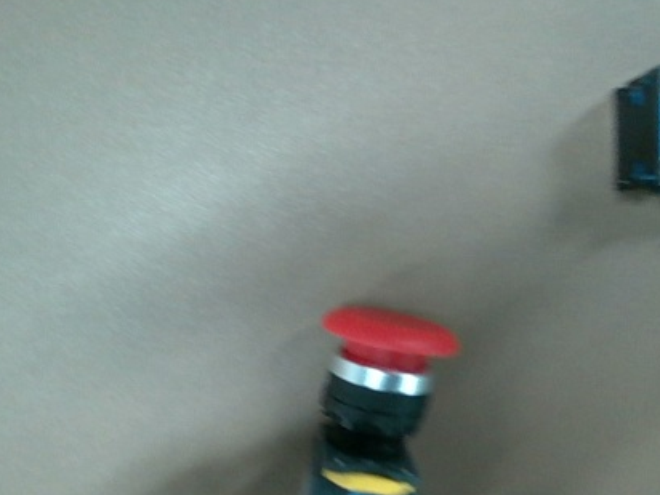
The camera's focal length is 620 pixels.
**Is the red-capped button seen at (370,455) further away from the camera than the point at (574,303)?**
No

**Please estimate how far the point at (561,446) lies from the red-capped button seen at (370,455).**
7.5 centimetres

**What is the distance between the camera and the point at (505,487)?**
19.6 centimetres

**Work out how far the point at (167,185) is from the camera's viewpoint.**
19.0 centimetres

